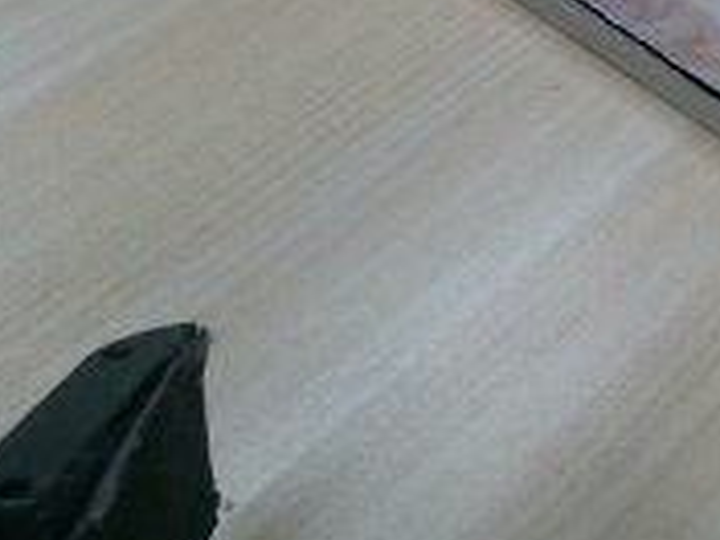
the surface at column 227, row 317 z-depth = 13.5 cm
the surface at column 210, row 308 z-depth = 13.6 cm
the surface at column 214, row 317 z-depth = 13.5 cm
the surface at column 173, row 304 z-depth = 13.6 cm
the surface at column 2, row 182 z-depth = 14.9 cm
